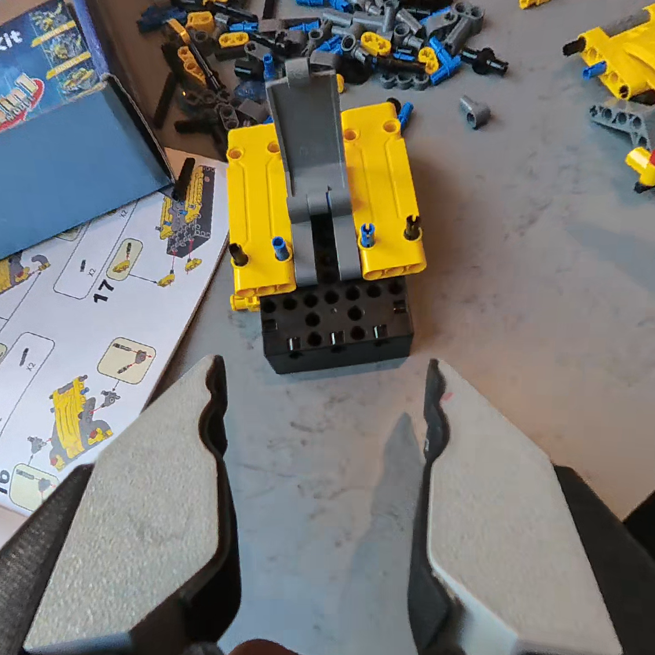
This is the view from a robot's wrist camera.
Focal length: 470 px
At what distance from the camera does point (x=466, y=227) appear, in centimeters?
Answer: 21.7 centimeters
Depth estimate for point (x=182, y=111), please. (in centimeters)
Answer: 26.0 centimeters
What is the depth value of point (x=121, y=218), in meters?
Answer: 0.237 meters
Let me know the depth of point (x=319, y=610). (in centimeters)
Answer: 15.9 centimeters
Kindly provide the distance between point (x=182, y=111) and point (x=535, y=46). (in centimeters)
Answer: 17.6 centimeters
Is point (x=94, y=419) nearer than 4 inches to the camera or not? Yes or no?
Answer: No
